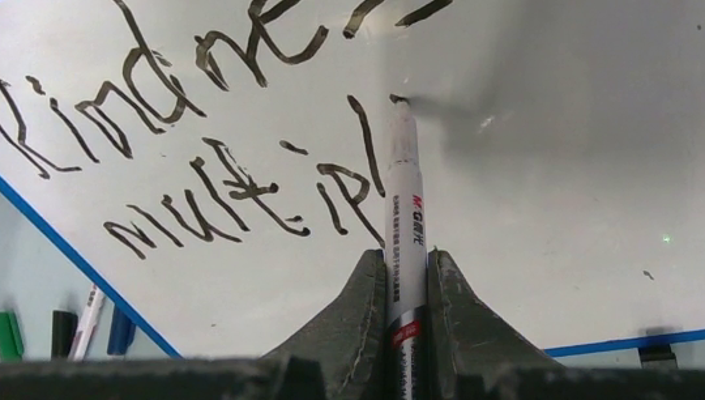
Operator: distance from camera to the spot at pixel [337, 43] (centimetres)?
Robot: Roughly 16 cm.
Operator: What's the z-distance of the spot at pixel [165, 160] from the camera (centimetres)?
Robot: It's 20 cm away.
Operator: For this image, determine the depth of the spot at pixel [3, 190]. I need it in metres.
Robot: The spot at pixel [3, 190] sits about 0.23 m away.
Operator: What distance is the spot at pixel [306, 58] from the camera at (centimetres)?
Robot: Approximately 17 cm.
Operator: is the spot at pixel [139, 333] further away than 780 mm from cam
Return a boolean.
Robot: False
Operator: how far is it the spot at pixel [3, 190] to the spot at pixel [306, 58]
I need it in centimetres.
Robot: I get 14 cm.
